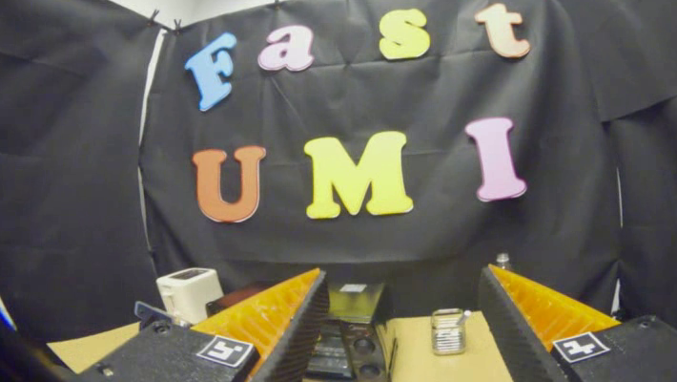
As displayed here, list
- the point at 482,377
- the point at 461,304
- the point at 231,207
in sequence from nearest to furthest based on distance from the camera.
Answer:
the point at 482,377 < the point at 461,304 < the point at 231,207

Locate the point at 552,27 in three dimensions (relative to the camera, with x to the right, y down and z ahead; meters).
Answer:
(0.832, -0.731, 0.833)

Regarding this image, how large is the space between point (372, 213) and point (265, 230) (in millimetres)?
364

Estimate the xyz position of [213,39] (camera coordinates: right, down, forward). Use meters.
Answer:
(-0.629, -0.759, 1.193)

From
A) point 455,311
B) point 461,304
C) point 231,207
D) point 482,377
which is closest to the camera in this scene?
point 482,377

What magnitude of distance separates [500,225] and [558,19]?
99.8cm

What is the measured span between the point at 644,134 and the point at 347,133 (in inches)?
37.74

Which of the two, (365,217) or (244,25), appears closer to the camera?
(365,217)

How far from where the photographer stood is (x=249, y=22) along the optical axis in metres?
1.178

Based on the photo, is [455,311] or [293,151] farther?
[293,151]

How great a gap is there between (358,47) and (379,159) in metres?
0.514

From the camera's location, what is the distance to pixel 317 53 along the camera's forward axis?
108.2 cm

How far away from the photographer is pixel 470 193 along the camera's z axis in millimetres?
881

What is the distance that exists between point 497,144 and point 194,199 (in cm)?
110.2

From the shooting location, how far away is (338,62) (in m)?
1.059

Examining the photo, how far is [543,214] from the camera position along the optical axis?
815 mm

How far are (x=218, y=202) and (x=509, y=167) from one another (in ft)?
3.274

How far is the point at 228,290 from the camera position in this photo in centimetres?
100.6

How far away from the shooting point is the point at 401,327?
72.7 centimetres

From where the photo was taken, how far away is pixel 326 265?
3.164ft

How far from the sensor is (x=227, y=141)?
1091mm

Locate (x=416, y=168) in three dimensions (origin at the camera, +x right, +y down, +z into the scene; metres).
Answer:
(0.245, -0.079, 0.947)

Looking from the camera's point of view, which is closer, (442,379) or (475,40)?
(442,379)
